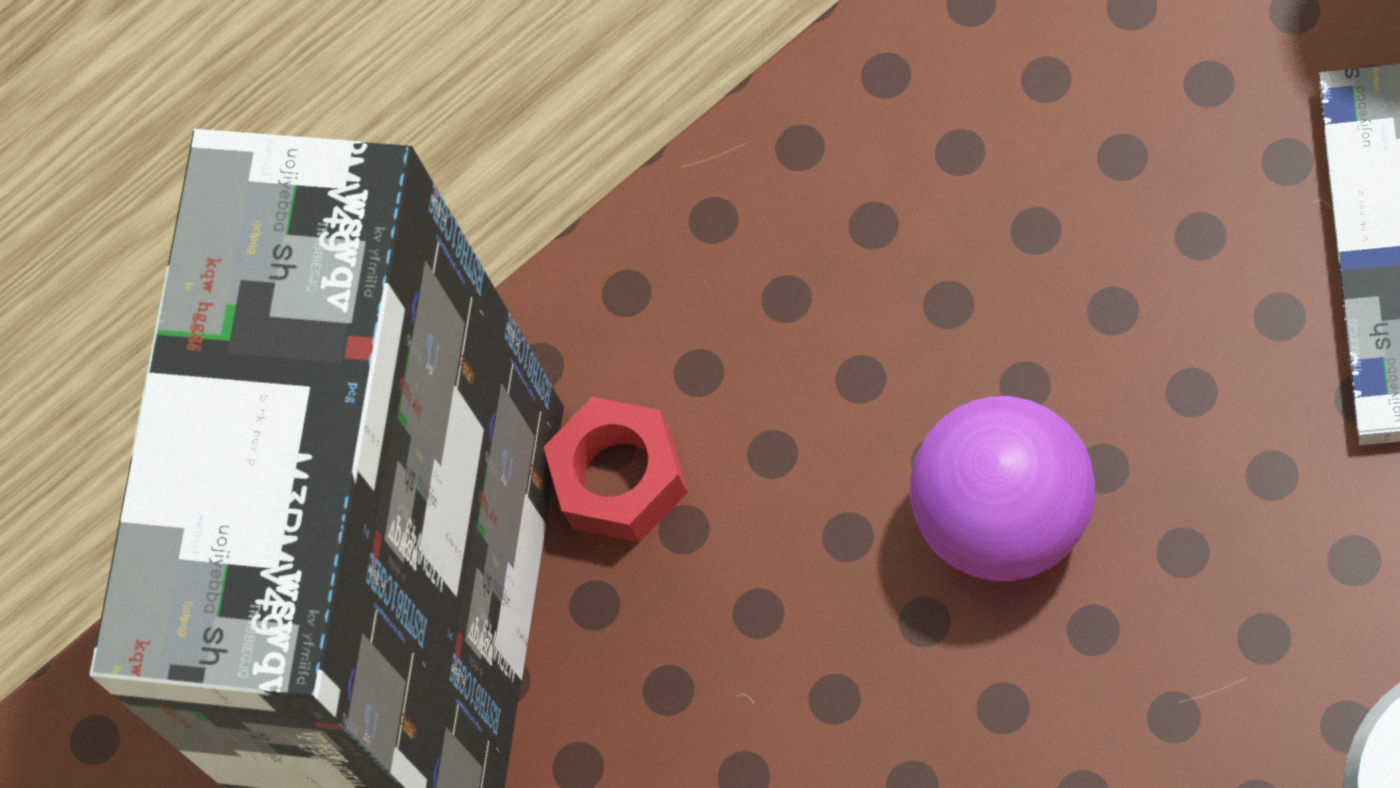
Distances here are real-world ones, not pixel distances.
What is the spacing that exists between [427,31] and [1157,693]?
120.5 cm

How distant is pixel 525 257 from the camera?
7.460 feet

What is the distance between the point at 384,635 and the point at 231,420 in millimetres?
77

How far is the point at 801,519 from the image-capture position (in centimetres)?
124.0

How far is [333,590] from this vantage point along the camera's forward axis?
1.015 metres

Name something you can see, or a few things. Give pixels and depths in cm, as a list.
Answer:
- nut (598,435): 124.5 cm
- box (329,481): 102.4 cm

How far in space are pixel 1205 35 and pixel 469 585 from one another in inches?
12.26

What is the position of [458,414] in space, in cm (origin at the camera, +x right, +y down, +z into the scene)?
(-7.0, 0.6, 112.7)

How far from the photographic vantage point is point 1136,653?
3.969 ft

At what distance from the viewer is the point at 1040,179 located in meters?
1.264

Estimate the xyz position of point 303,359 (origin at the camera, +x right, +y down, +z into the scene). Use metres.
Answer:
(-0.105, -0.009, 1.036)

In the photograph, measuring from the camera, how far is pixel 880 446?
124.4cm

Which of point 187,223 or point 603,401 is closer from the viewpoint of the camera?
point 187,223

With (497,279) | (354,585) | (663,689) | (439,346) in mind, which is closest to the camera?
(354,585)

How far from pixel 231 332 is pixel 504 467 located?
0.543ft

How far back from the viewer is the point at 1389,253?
4.023ft

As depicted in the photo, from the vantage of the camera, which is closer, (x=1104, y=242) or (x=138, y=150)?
(x=1104, y=242)

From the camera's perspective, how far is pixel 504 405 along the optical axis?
46.52 inches
